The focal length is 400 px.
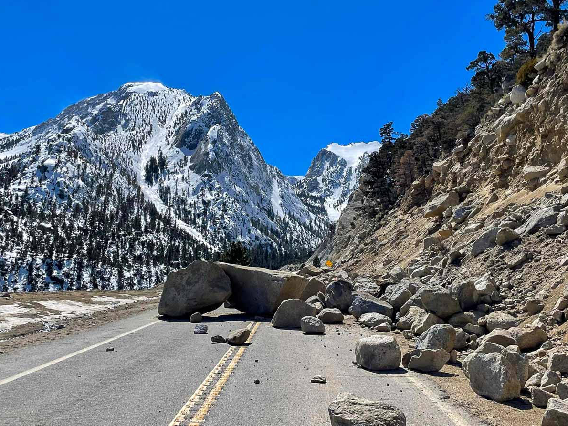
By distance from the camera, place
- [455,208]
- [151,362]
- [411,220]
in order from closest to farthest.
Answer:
[151,362] → [455,208] → [411,220]

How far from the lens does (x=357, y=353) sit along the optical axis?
9.45 metres

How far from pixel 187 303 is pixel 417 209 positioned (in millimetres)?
22693

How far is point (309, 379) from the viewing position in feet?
25.9

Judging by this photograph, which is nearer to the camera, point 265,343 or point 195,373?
point 195,373

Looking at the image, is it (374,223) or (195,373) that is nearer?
(195,373)

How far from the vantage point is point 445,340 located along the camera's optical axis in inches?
371

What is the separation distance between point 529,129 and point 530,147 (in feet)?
3.95

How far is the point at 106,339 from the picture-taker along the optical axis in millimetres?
12292

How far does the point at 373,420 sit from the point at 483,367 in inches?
121

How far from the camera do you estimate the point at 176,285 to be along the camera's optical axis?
19.5m

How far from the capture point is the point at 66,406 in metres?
5.98

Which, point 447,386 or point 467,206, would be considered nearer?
point 447,386

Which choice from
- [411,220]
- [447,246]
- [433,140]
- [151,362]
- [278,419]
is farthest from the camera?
[433,140]

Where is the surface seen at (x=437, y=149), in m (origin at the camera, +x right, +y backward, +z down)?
(15.77, -40.62, -6.50)

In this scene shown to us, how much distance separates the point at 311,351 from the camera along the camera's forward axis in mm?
10877

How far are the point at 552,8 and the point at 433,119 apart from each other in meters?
14.3

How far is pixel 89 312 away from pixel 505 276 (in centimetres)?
1988

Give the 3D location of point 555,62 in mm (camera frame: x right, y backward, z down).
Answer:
(14374, -21009, -7962)

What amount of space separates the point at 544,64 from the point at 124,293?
118 feet

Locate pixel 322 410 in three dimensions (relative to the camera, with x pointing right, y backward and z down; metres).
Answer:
(0.59, -6.08, 3.04)

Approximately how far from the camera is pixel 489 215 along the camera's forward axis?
1989 centimetres

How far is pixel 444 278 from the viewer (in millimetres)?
16907
